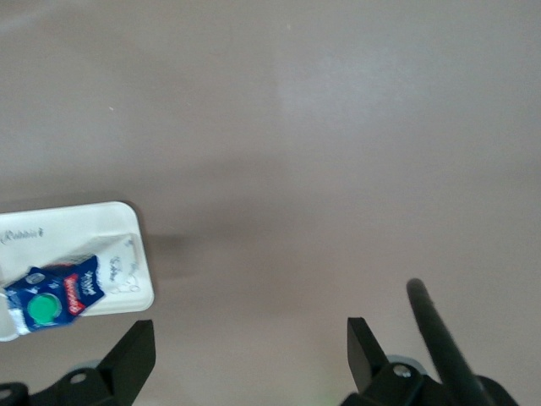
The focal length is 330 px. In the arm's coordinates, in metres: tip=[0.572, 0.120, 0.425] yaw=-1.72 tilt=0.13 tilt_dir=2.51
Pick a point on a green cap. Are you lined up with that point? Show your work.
Green cap: at (44, 308)
Going straight down, the gripper lands at: (278, 182)
Error right in the image ≈ -0.292 m
Error up in the image ≈ -0.125 m
Image right, in the arm's axes = (cos(yaw), sin(yaw)) = (cos(-1.72), sin(-1.72)) = (-0.149, -0.989)
Image up, in the arm's axes = (-sin(yaw), cos(yaw)) = (0.989, -0.149)
Move = error right × image right + error up × image up = -0.292 × (-0.149, -0.989) + (-0.125) × (0.989, -0.149) = (-0.080, 0.307) m
Goal = tip + move = (0.572, 0.120) + (-0.080, 0.307) = (0.492, 0.427) m
Length of the move = √((-0.080)² + 0.307²) = 0.317 m
Lined up (within 0.02 m)? 0.317 ≥ 0.02, so no
